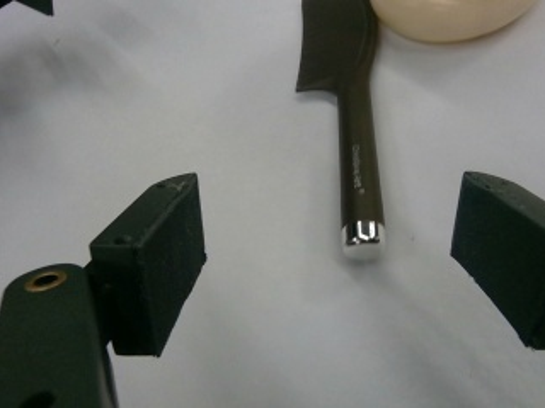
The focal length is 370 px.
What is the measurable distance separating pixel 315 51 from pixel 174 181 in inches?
7.04

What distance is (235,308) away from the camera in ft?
0.57

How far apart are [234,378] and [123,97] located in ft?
0.74

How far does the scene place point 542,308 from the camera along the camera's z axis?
0.07m

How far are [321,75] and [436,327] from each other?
156mm

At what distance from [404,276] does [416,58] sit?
137mm

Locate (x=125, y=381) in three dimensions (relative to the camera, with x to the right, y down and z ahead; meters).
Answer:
(-0.067, 0.082, 0.175)

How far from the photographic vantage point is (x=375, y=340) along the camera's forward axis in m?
0.15

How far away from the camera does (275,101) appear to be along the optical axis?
0.24 m

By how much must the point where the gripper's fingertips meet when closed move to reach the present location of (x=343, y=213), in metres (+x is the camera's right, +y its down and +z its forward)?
(0.013, -0.002, 0.049)

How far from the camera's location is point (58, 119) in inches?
12.02

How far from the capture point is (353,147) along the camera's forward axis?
0.17 metres

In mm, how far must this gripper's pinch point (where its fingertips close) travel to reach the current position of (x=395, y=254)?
65

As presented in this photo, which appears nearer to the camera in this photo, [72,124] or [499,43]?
[499,43]

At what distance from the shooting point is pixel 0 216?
26.7cm

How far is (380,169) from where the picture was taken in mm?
186

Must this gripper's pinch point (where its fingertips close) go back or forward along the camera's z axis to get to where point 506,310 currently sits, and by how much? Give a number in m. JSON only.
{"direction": "back", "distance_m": 0.032}

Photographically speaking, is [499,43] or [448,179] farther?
[499,43]

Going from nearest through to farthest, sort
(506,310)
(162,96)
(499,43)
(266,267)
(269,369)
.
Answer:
(506,310), (269,369), (266,267), (499,43), (162,96)

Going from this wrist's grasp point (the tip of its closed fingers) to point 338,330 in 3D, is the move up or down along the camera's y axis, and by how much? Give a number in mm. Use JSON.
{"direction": "down", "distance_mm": 47}

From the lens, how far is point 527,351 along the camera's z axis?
127 mm

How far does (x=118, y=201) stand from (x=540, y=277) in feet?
0.73

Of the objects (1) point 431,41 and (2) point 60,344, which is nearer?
(2) point 60,344

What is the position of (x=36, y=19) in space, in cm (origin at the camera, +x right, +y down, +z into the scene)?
(-25.3, -20.0, 41.9)

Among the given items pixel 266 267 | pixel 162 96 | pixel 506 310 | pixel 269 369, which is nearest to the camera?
pixel 506 310

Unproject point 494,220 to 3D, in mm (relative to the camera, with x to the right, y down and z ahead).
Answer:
(52, 4, 83)

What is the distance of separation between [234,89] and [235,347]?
16.8 centimetres
